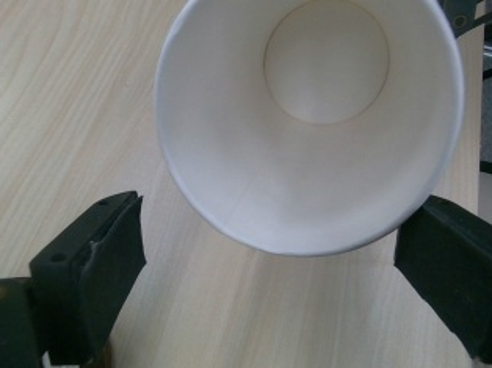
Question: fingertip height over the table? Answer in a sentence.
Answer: I'd estimate 11.9 cm.

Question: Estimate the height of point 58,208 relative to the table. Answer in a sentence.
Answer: It's 0.0 cm up.

